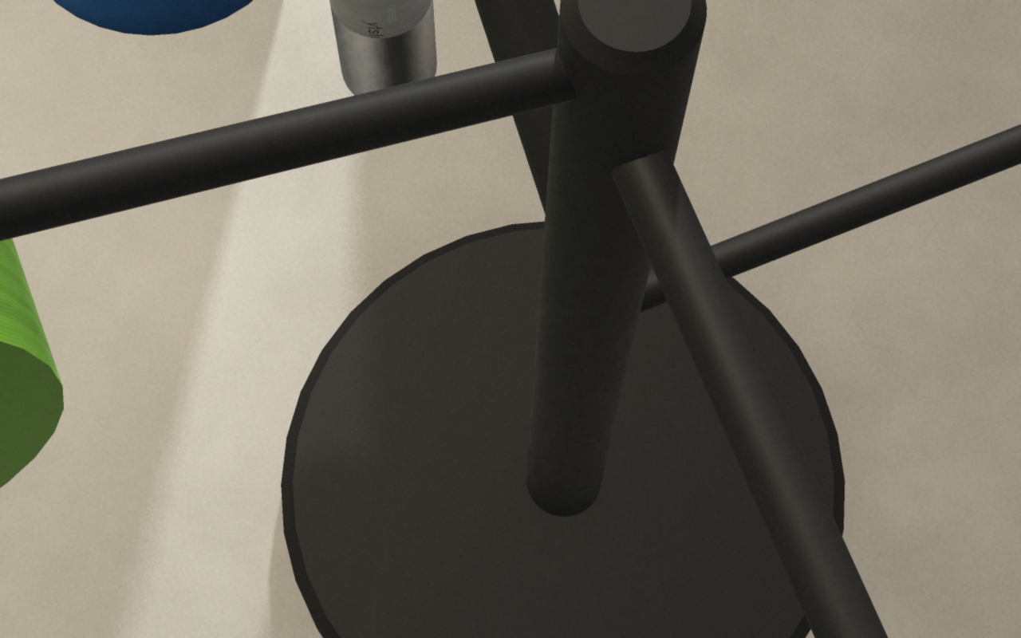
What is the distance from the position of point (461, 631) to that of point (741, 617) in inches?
2.46

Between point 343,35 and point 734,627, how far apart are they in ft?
0.513

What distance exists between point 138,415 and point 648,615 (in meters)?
0.130

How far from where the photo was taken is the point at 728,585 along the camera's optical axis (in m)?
0.435

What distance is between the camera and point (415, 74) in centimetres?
41.0

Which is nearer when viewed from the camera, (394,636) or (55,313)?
(394,636)

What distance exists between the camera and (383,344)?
453 mm

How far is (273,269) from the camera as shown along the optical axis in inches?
18.63

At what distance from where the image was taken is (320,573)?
0.435 metres

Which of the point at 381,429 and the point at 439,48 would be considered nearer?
the point at 381,429

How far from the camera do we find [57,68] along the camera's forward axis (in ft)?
1.608

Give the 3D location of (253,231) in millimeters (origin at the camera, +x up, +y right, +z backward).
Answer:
(21, -63, -476)

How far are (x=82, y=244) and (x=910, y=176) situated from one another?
8.92 inches

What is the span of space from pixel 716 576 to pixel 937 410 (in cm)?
7.2

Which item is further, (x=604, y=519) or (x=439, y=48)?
(x=439, y=48)

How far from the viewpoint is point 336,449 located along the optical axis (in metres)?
0.445

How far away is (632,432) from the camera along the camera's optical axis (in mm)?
447

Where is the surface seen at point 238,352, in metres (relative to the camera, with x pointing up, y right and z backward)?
(-0.008, -0.066, -0.467)

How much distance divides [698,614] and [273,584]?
0.098 m

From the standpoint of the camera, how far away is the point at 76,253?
1.556ft

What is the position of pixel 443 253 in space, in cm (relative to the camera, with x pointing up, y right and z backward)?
(1.6, -1.6, -46.0)
